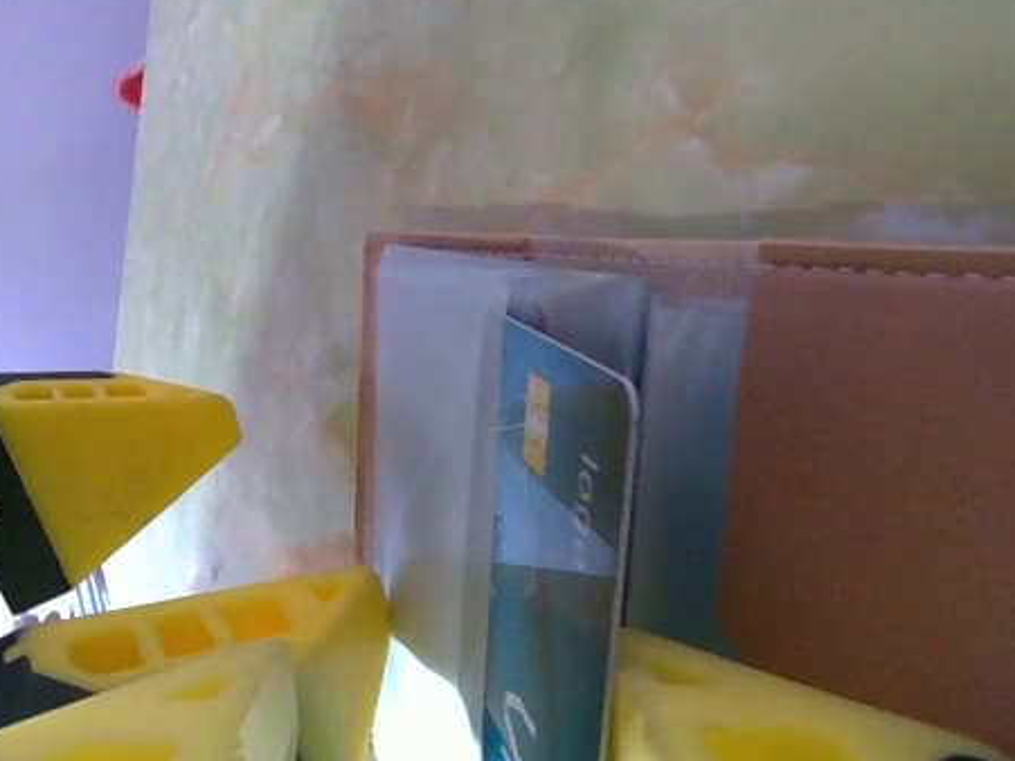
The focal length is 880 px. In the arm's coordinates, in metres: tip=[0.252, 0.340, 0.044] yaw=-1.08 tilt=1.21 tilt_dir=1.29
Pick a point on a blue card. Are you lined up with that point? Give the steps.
Blue card: at (563, 557)
Going straight down, the gripper lands at: (548, 668)
Error right in the picture ≈ 0.005 m
Error up in the picture ≈ 0.012 m
Picture right, in the arm's axes = (cos(yaw), sin(yaw)) = (cos(-1.08), sin(-1.08)) = (0.471, -0.882)
Picture up, in the arm's axes = (-sin(yaw), cos(yaw)) = (0.882, 0.471)
Move = error right * picture right + error up * picture up = 0.005 * (0.471, -0.882) + 0.012 * (0.882, 0.471) = (0.013, 0.001) m
Target = tip + move = (0.252, 0.340) + (0.013, 0.001) = (0.265, 0.341) m
Distance to move = sqrt(0.013^2 + 0.001^2) = 0.013 m
Lined up (within 0.02 m)? 0.013 < 0.02, so yes
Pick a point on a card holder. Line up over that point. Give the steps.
Card holder: at (935, 467)
Going straight down, the gripper lands at: (548, 668)
Error right in the picture ≈ 0.039 m
Error up in the picture ≈ 0.019 m
Picture right, in the arm's axes = (cos(yaw), sin(yaw)) = (cos(-1.08), sin(-1.08)) = (0.471, -0.882)
Picture up, in the arm's axes = (-sin(yaw), cos(yaw)) = (0.882, 0.471)
Move = error right * picture right + error up * picture up = 0.039 * (0.471, -0.882) + 0.019 * (0.882, 0.471) = (0.035, -0.025) m
Target = tip + move = (0.252, 0.340) + (0.035, -0.025) = (0.287, 0.315) m
Distance to move = sqrt(0.035^2 + (-0.025)^2) = 0.043 m
Lined up before the move (within 0.02 m)? 0.043 >= 0.02, so no
